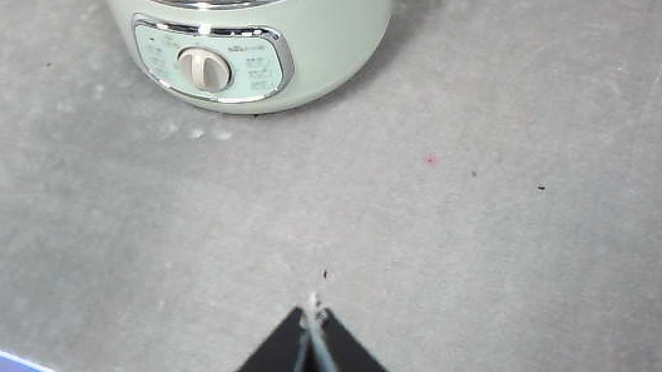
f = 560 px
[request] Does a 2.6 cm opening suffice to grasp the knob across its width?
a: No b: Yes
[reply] a
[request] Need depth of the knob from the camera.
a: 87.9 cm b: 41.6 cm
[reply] b
